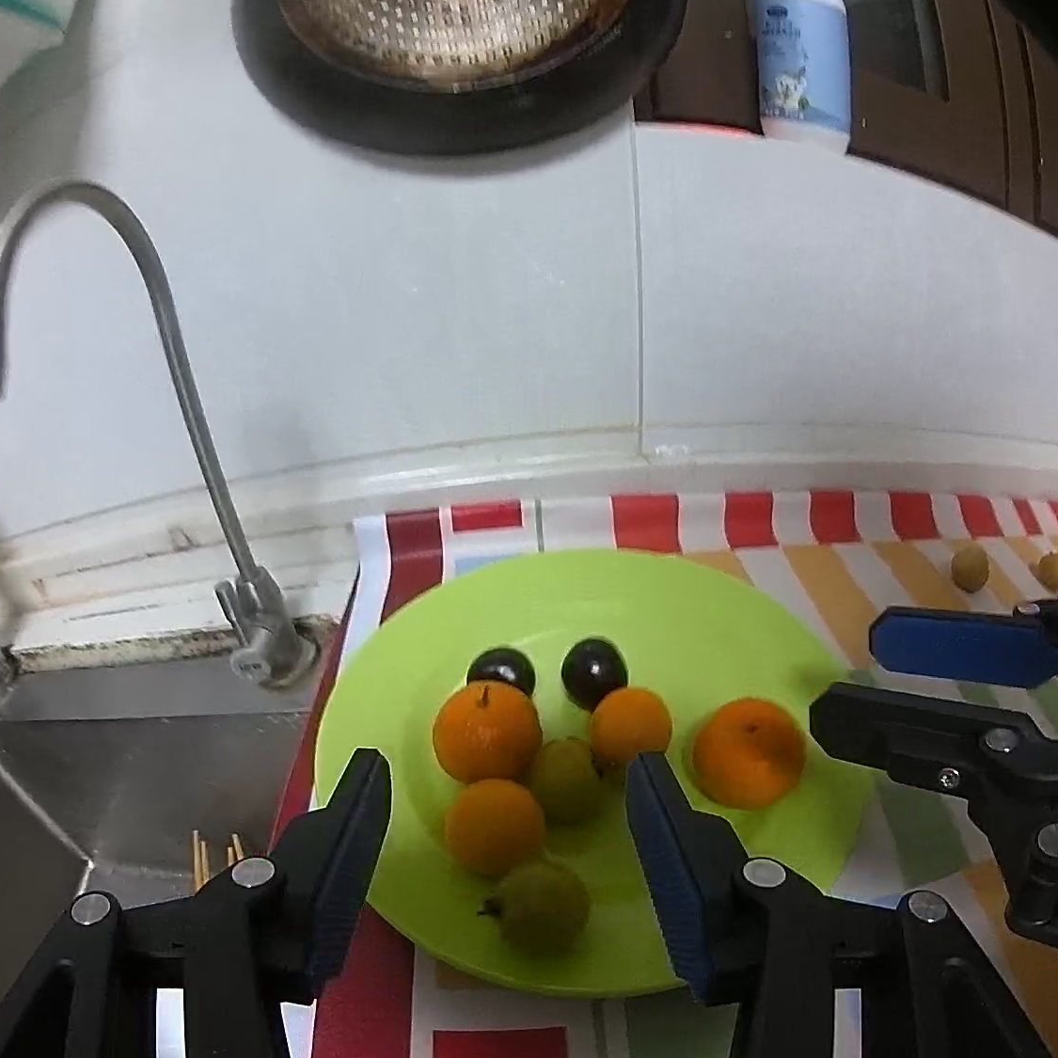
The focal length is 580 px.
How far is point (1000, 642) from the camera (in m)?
0.105
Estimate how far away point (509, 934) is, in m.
0.146
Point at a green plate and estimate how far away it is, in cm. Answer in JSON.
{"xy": [700, 637], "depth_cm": 25.8}
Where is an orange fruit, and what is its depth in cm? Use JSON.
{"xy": [485, 734], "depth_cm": 19.6}
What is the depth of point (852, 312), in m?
0.279
